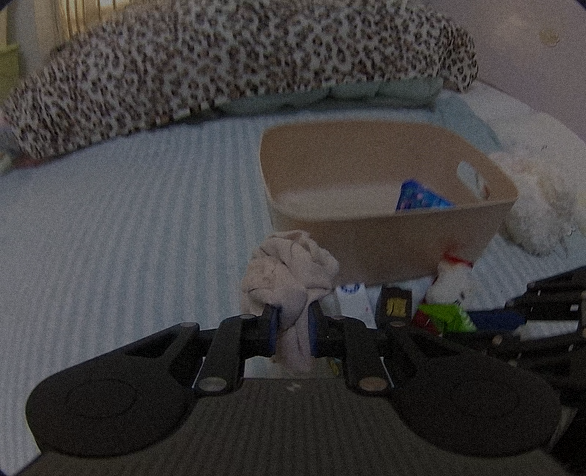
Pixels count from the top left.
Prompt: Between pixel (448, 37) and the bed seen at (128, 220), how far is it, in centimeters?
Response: 90.7 cm

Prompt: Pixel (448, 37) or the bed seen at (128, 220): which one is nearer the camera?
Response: the bed seen at (128, 220)

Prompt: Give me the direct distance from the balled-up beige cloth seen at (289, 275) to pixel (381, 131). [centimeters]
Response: 31.5 cm

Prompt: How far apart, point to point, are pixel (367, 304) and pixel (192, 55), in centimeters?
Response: 58.9 cm

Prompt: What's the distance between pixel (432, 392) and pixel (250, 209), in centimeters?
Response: 34.8 cm

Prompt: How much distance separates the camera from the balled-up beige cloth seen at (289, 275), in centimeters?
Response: 13.9 cm

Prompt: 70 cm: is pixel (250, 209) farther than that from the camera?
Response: no

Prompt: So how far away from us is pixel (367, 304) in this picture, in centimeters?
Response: 26.4 cm

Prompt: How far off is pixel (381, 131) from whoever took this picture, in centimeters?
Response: 36.6 cm

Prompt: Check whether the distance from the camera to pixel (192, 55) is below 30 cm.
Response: no

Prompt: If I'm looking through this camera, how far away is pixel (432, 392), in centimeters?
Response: 5.2 cm

